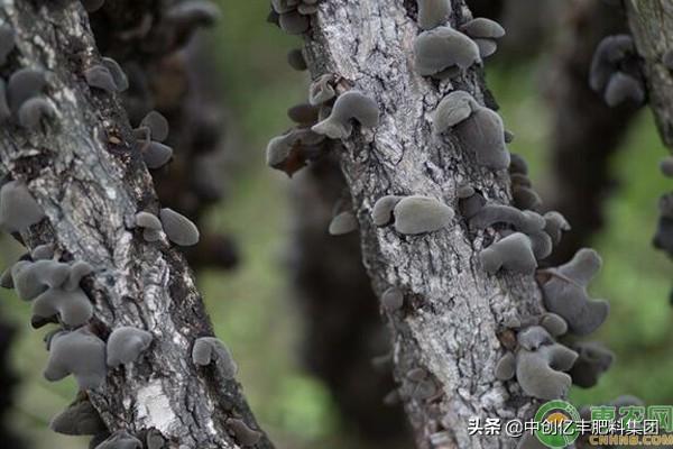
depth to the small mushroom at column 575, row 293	81.4 cm
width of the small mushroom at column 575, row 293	4.8 cm
